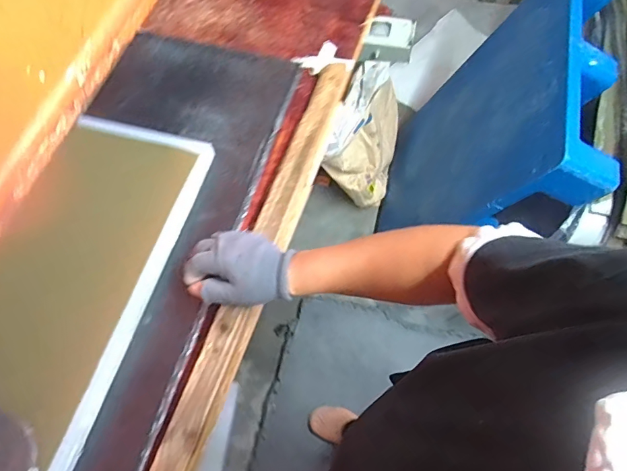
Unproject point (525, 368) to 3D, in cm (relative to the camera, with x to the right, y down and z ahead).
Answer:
(11.8, 7.4, 24.2)

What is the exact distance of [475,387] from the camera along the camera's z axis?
255 mm

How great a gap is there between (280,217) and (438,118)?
970 mm

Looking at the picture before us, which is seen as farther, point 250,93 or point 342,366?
point 342,366

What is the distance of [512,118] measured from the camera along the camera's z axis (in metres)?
0.977

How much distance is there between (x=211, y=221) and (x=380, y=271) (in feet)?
0.818

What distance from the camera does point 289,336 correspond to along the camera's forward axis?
1.408 m

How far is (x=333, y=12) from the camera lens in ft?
2.420

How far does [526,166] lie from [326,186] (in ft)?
2.636

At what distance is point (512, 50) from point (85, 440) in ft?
3.928

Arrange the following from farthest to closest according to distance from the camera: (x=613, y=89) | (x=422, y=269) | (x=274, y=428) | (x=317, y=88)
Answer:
(x=274, y=428), (x=613, y=89), (x=317, y=88), (x=422, y=269)

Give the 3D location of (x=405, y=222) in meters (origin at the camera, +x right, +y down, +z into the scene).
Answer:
(0.272, -0.039, 1.302)

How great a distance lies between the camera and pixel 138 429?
0.507m

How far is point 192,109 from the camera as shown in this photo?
0.648 metres

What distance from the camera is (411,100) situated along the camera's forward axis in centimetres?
205.4

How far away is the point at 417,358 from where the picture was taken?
134.4 cm

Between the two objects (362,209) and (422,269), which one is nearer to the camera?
(422,269)

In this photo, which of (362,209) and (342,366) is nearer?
(342,366)

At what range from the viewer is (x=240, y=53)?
2.315ft

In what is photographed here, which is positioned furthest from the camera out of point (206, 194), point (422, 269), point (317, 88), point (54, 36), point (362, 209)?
point (362, 209)

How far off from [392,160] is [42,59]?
127.5cm

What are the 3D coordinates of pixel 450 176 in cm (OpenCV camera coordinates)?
(35.1, -14.9, 112.0)

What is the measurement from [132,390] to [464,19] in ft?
6.347
